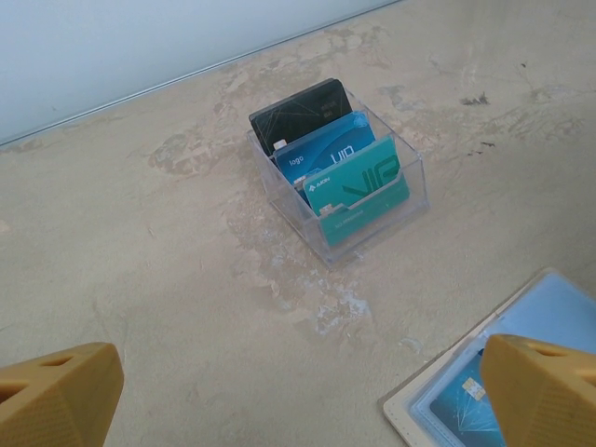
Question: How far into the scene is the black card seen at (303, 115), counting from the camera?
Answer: 0.303 m

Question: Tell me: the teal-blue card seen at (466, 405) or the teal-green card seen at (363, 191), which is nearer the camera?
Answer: The teal-blue card

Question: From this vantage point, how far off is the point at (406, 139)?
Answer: 0.370 m

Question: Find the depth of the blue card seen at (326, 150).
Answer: 0.292 m

